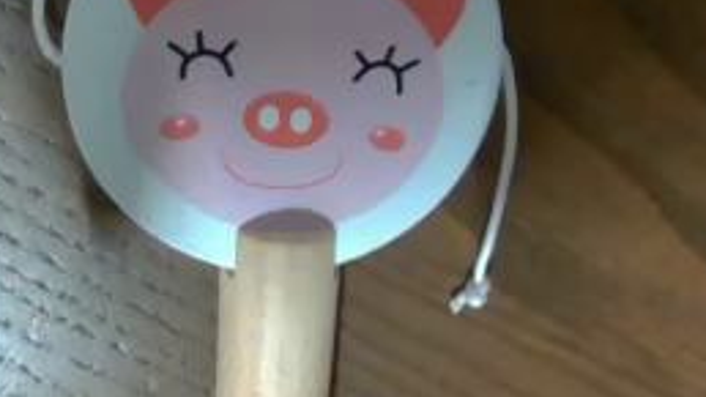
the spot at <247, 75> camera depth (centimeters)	9.9
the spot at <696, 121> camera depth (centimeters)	12.7
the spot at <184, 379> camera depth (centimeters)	12.6
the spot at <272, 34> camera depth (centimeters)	9.8
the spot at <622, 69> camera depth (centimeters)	12.1
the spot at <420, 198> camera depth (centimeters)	11.0
